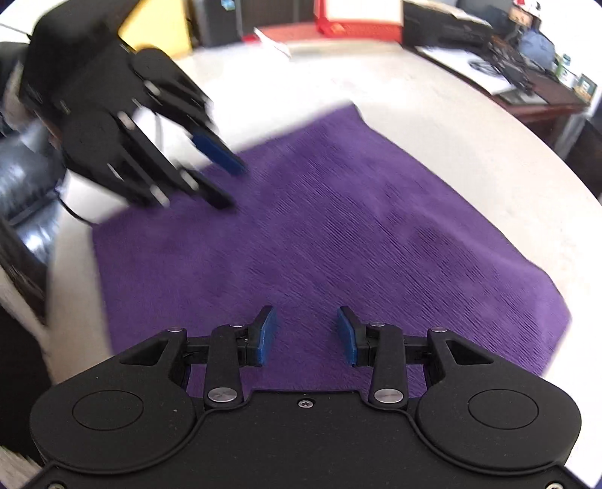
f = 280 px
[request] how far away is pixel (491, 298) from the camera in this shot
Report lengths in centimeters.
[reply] 18.2 cm
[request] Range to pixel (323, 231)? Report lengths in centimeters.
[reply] 21.3 cm
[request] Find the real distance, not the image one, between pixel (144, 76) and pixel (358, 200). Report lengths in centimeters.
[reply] 18.6 cm
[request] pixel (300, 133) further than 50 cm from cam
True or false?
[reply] false
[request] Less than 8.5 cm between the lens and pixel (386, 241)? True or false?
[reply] false
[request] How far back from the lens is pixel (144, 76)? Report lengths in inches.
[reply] 4.8 in
